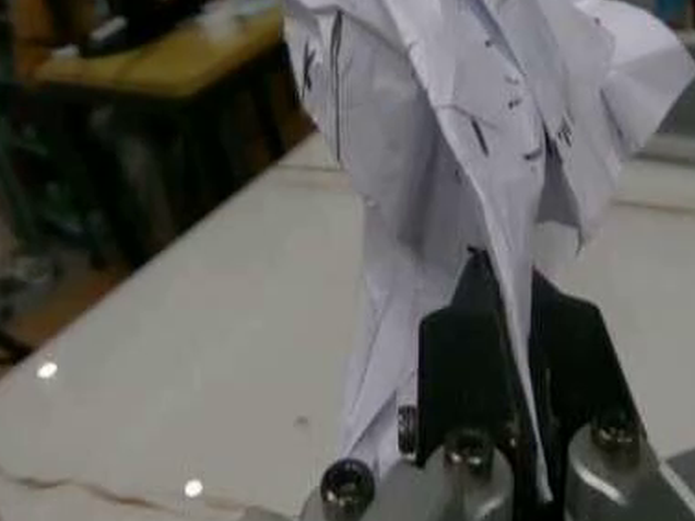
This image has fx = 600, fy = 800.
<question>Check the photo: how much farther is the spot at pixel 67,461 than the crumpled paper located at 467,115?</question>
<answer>402 mm</answer>
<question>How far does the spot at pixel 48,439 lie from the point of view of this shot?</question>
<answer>557 mm</answer>
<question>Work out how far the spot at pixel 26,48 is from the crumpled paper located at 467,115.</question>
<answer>2450 mm</answer>
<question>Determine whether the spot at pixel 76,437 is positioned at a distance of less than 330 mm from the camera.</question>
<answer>no</answer>
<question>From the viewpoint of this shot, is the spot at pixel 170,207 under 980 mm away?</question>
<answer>no</answer>
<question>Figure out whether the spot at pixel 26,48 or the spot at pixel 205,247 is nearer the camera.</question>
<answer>the spot at pixel 205,247</answer>
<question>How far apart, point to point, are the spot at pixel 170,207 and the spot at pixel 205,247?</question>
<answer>1625 mm</answer>
